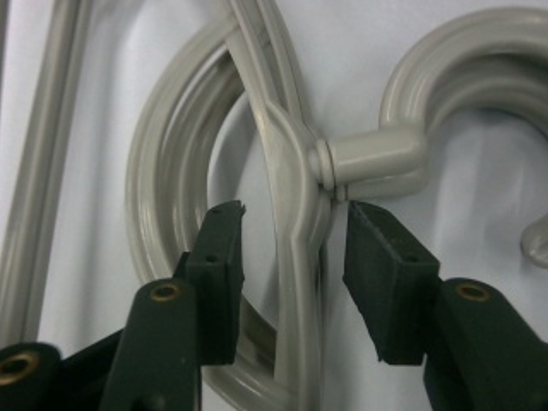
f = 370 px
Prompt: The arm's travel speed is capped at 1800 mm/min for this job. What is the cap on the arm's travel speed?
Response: The arm's travel speed is capped at 1800 mm/min.

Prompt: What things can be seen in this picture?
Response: Grey plastic hangers, black gripper fingers, white surface

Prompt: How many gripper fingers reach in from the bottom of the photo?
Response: Two

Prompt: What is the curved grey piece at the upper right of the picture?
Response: It looks like the hook of a grey plastic hanger.

Prompt: Need depth of pixel x=420, y=233 from the camera.
Response: ~129 millimeters

